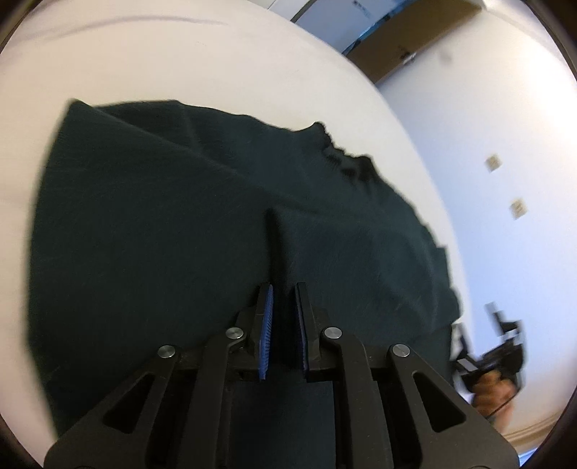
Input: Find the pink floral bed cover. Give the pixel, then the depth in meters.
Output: Can't see any pink floral bed cover.
Input: From the viewpoint of this shot, is point (405, 121) under 3.2 metres away?
Output: Yep.
Input: Tell me the distance between the camera and the dark sweater at (162, 231). Report lengths in meters. Leave out the unit.
Output: 0.110
Input: Does point (158, 293) appear deeper in the image than point (427, 209)?
Output: Nope.
